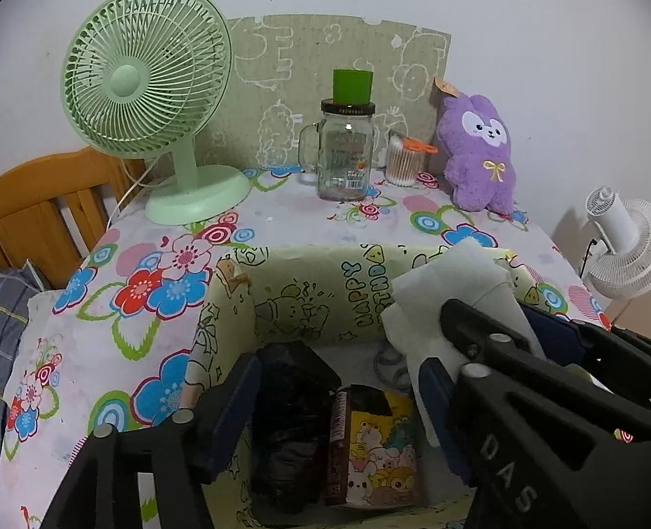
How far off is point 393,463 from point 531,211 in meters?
0.719

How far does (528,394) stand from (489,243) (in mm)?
356

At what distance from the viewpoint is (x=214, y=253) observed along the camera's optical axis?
1.060 ft

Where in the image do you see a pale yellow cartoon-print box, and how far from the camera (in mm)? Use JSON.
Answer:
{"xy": [305, 283], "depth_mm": 176}

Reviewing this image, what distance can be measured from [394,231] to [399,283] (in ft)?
0.751

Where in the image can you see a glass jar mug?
[344,153]

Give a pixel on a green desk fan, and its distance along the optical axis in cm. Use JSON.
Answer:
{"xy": [143, 91], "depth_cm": 21.9}

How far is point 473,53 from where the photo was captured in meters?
0.382

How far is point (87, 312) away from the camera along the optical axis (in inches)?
9.69

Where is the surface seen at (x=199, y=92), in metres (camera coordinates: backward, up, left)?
(-0.254, 0.184, 0.134)

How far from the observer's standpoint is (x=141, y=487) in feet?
0.427

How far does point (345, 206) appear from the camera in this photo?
0.410 metres

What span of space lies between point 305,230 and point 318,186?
9.1cm

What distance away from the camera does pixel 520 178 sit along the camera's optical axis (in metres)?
0.546

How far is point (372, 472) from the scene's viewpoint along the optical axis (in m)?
0.125

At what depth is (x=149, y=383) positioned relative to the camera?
0.197 m

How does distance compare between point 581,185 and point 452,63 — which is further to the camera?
point 581,185

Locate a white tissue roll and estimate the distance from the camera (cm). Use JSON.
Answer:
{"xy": [449, 283], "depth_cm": 13.2}

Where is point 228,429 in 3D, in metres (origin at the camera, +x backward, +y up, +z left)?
(-0.074, -0.048, 0.029)

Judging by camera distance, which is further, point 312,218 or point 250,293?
point 312,218

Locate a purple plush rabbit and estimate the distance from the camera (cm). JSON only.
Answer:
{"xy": [477, 150], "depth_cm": 39.4}

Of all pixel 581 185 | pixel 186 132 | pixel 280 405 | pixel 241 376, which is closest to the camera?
pixel 241 376

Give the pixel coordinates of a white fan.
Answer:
(630,245)
